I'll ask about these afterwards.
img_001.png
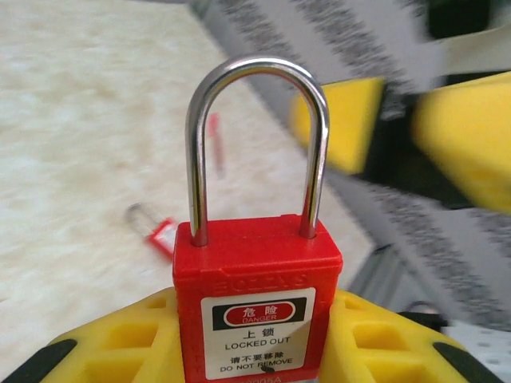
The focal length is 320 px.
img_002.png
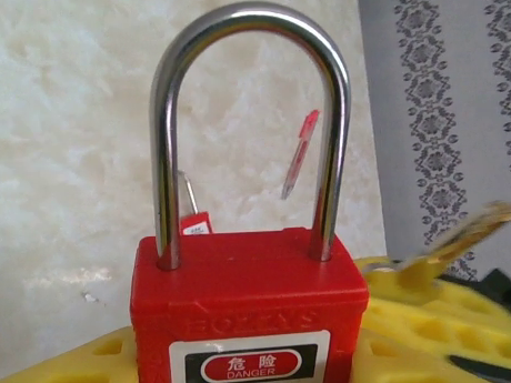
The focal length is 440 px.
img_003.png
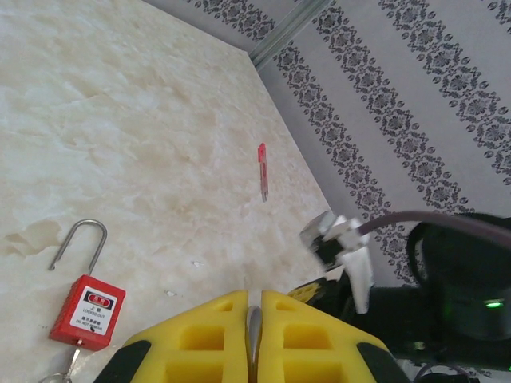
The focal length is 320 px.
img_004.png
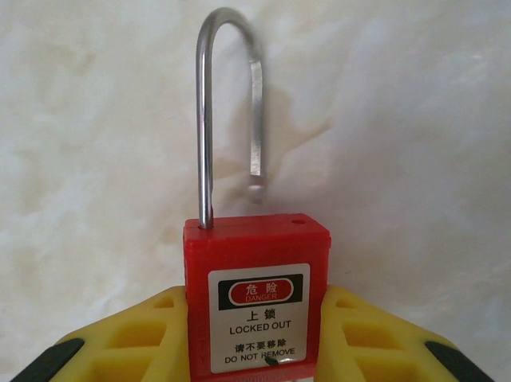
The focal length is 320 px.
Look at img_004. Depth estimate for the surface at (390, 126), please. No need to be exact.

About 4 in

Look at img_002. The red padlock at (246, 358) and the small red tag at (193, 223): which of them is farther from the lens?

The small red tag

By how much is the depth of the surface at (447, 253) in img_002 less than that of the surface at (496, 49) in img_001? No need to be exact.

15 in

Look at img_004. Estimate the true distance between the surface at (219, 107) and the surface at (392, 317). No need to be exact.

About 3 in

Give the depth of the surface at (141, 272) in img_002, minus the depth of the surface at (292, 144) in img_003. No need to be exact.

-27 in

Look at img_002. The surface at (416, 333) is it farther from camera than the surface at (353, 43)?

Nope

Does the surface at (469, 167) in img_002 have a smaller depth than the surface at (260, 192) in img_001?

Nope

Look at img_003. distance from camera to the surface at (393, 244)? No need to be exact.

About 28 in

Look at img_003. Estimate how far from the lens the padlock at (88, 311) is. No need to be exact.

About 9 in

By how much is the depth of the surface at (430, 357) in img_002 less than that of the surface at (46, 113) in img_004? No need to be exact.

2 in

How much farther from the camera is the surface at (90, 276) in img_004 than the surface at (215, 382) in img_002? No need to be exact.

3 in

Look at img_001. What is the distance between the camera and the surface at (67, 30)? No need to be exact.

About 19 in

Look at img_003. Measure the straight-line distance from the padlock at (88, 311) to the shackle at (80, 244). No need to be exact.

About 3 in

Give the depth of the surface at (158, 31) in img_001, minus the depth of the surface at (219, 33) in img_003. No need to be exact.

-4 in

